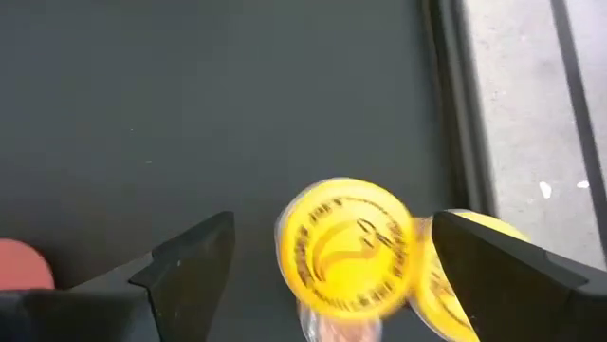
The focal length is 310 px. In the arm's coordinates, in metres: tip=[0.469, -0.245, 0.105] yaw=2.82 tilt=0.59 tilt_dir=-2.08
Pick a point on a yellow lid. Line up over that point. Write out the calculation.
Yellow lid: at (346, 236)
Spot straight below the gripper: (334, 224)
Gap right in the image ~ 0.003 m
Gap up in the image ~ -0.004 m
Image right, in the arm's axes = (cos(yaw), sin(yaw)) = (cos(2.82), sin(2.82)) = (-0.949, 0.316)
Image up, in the arm's axes = (-sin(yaw), cos(yaw)) = (-0.316, -0.949)
Move = gap right * image right + gap up * image up = 0.003 * (-0.949, 0.316) + (-0.004) * (-0.316, -0.949) = (-0.002, 0.005) m
Target = tip + move = (0.469, -0.245) + (-0.002, 0.005) = (0.467, -0.240) m
Length of the move = sqrt((-0.002)**2 + 0.005**2) = 0.005 m
Already lined up (within 0.02 m)? 0.005 < 0.02, so yes
